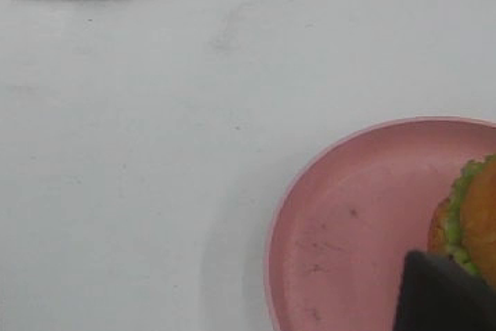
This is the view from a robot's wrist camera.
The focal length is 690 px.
Left or right of the gripper: the pink plate located at [347, 251]?
=> To grasp the pink plate located at [347, 251], the jaws have to slide right.
Compute the distance along the gripper's forward axis from the finger tips to the pink plate located at [347, 251]. (in cm)
=> Only counting the approach direction, the pink plate located at [347, 251] is forward of the fingertip plane by 23.2 centimeters.
